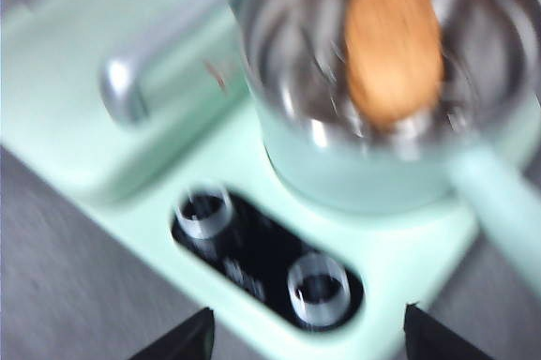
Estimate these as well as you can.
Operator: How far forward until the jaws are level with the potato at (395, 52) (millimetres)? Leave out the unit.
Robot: 123
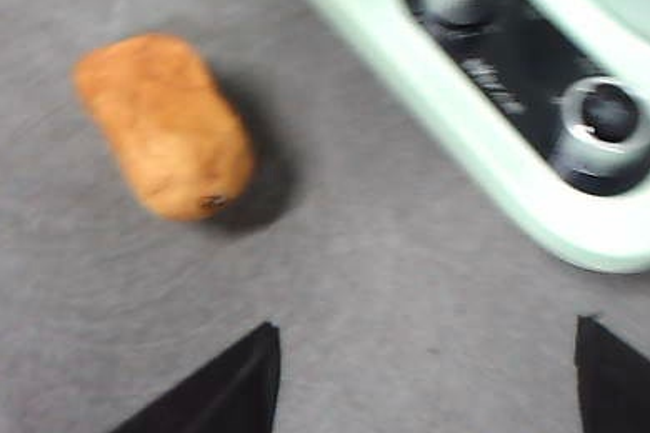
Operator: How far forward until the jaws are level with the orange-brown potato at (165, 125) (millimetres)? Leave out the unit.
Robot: 171
